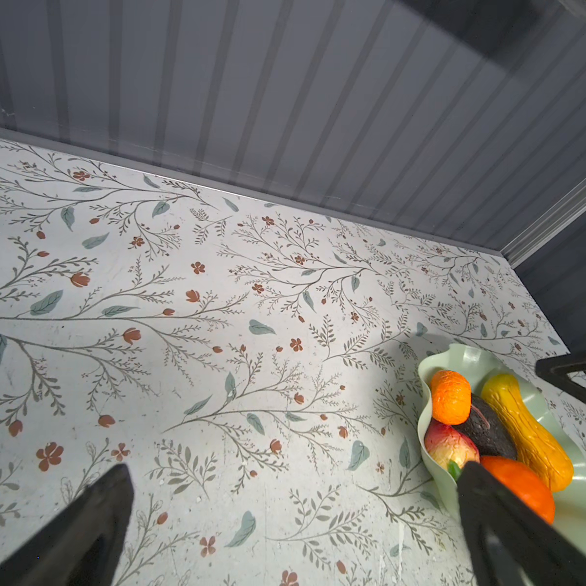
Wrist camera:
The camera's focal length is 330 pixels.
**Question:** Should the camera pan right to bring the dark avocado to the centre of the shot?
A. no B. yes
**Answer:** B

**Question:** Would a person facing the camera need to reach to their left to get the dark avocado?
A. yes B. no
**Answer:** A

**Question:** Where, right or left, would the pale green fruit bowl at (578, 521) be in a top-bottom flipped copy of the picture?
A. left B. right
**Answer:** B

